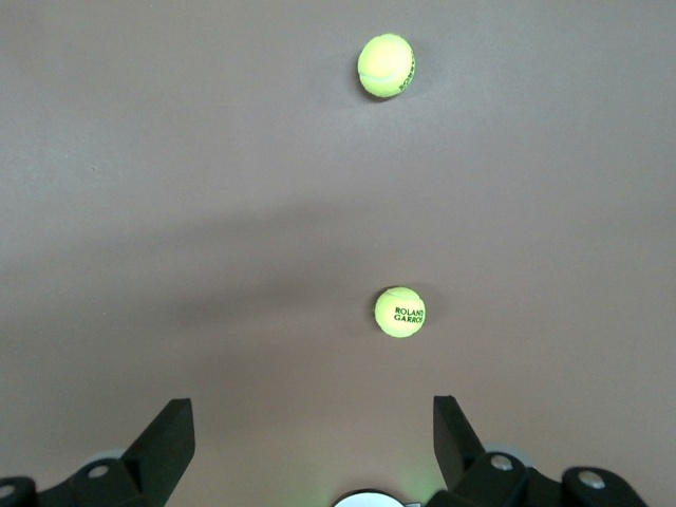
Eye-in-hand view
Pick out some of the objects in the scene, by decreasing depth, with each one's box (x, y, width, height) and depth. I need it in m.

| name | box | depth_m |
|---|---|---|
| yellow tennis ball | [374, 287, 52, 51] | 0.536 |
| yellow tennis ball | [357, 34, 58, 64] | 0.459 |

